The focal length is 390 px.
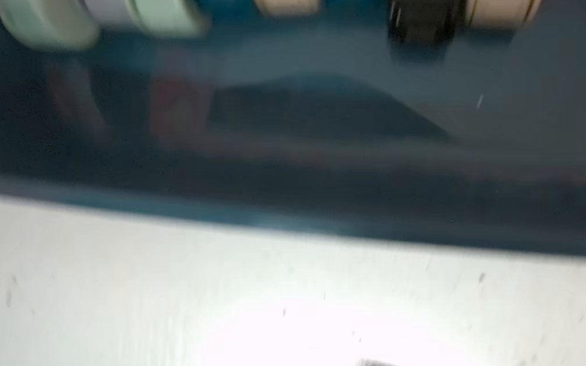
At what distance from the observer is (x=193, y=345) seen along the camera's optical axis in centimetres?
22.5

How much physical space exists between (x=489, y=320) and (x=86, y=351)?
22.5cm

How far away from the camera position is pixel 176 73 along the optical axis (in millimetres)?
222

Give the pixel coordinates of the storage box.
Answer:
(436,232)

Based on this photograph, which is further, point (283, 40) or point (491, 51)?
point (283, 40)

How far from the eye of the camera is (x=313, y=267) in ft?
0.663

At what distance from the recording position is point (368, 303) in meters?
0.192

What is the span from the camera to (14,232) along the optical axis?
25.8 centimetres

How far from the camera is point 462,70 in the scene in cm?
17.5

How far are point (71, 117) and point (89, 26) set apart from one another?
51 mm

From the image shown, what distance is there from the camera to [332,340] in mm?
199

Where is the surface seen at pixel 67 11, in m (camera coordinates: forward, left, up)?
(0.212, 0.099, 0.072)

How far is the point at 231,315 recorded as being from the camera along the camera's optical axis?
0.217 meters

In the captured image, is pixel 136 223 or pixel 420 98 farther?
pixel 136 223

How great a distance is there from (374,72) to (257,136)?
0.216 feet

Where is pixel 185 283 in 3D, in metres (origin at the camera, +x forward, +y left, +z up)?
(0.225, 0.056, -0.052)

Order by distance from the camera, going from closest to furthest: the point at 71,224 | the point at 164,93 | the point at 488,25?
the point at 488,25 < the point at 164,93 < the point at 71,224
